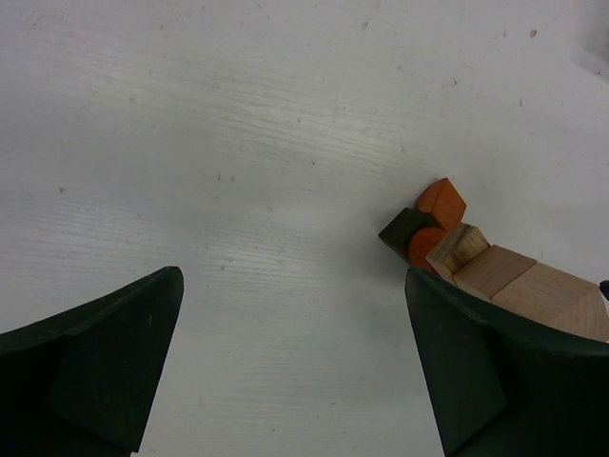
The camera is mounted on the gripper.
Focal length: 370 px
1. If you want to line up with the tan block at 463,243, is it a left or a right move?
Right
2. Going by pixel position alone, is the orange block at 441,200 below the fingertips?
No
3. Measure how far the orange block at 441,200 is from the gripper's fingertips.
About 15.1cm
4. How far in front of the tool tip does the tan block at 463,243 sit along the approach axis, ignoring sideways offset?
About 4.7cm
